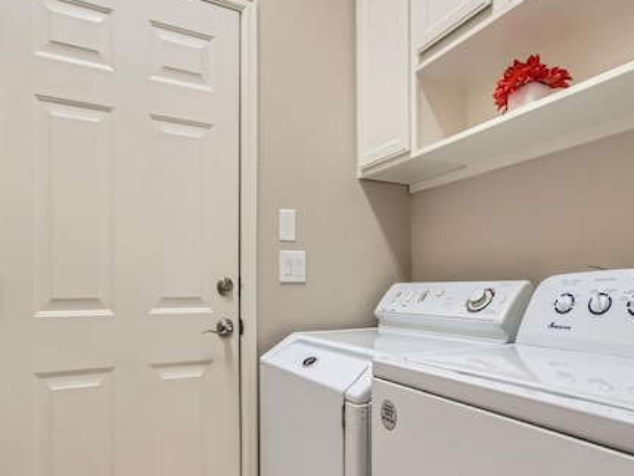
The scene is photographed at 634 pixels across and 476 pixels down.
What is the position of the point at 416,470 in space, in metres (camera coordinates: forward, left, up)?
(0.75, -0.18, -0.43)

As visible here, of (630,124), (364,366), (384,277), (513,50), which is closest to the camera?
(364,366)

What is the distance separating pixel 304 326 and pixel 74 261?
0.84 meters

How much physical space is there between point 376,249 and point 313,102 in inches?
26.1

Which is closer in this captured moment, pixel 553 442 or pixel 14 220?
pixel 553 442

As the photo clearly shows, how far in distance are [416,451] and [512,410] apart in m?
0.23

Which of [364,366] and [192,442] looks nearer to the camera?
[364,366]

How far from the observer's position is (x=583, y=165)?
4.49 feet

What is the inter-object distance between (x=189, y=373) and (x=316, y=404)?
59 cm

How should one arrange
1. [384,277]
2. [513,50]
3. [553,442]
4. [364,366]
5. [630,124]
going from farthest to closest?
[384,277], [513,50], [630,124], [364,366], [553,442]

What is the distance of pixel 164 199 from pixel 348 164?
0.77m

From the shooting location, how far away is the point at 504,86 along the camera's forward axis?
133cm

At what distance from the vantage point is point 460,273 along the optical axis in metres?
1.74

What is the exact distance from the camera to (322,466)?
102 centimetres

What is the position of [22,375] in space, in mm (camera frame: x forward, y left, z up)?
(1223, 876, -409)

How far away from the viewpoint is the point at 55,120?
134cm

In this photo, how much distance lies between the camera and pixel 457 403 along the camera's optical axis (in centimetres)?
70

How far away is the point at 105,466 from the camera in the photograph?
1.29m

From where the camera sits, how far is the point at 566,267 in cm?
138

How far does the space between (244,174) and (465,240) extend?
0.90 meters

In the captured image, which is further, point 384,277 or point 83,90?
point 384,277

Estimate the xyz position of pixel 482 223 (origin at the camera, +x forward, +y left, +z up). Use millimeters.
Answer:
(1675, -632, 50)

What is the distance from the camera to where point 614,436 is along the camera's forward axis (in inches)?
19.5
